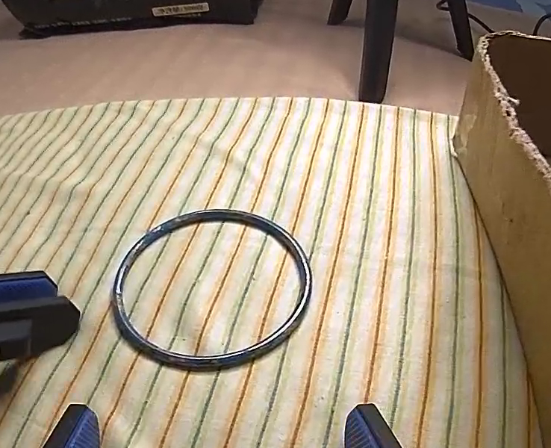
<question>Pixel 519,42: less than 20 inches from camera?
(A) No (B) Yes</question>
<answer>B</answer>
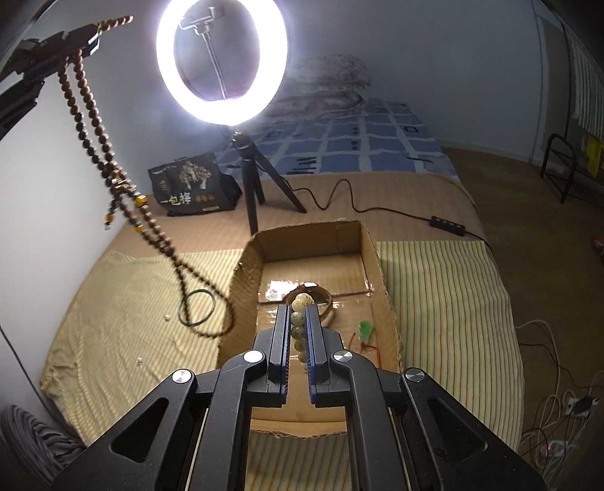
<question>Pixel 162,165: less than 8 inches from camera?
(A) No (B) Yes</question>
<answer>A</answer>
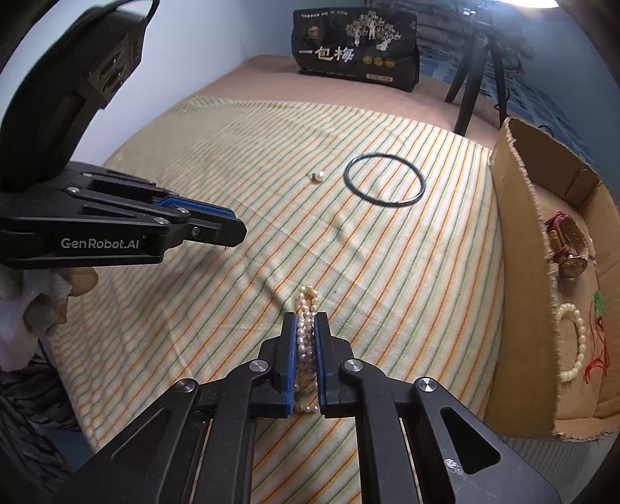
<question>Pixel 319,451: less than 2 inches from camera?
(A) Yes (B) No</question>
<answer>B</answer>
